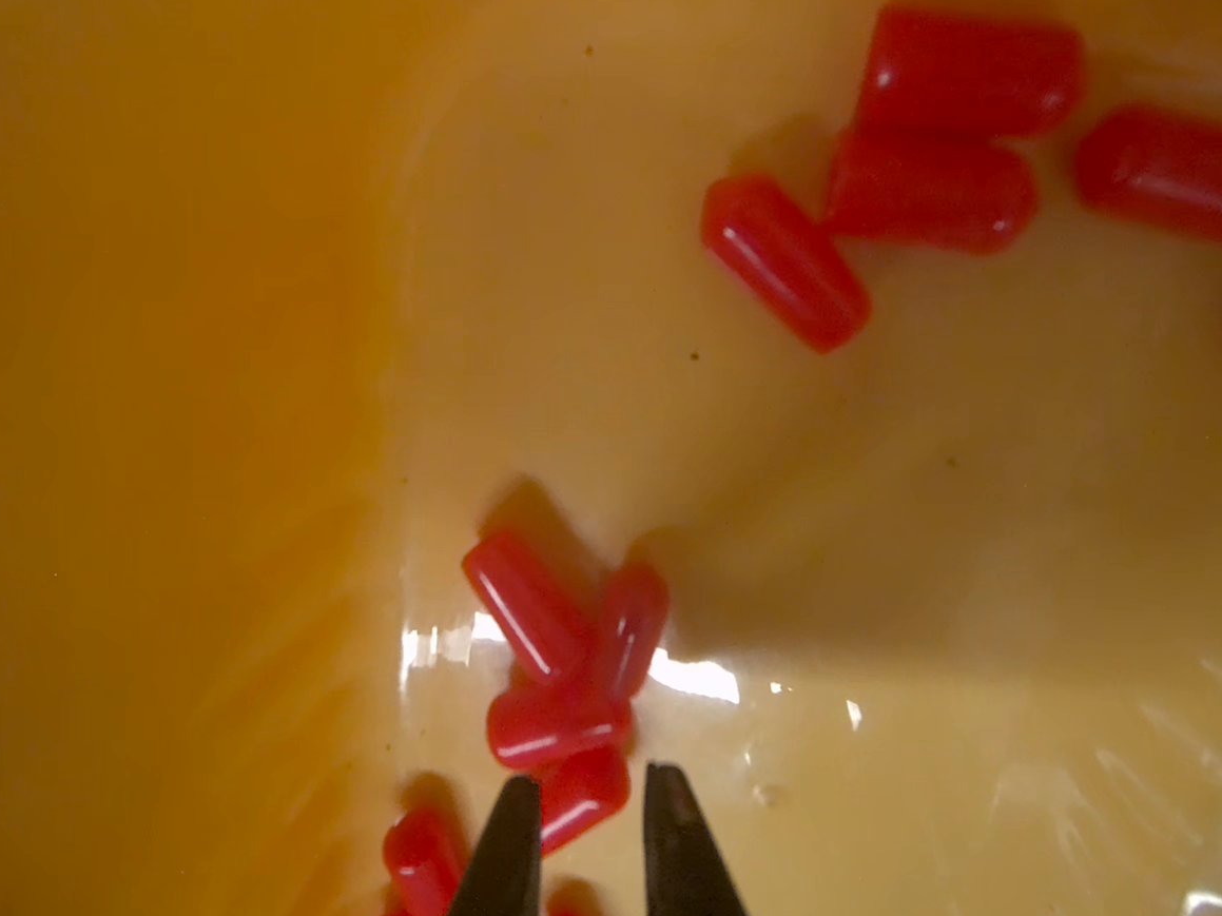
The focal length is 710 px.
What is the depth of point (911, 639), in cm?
10.6
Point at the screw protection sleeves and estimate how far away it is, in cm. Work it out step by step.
Location: (965, 81)
Edge pixels: (868, 61), (1081, 88)
Size in pixels = √((1081 − 868)² + (88 − 61)²) = 215 px
Physical size ≈ 2.4 cm
Depth = focal length × physical size / size in pixels = 710 × 2.4 / 215 = 7.9 cm
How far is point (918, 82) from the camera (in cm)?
8.1
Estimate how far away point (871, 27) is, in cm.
8.3
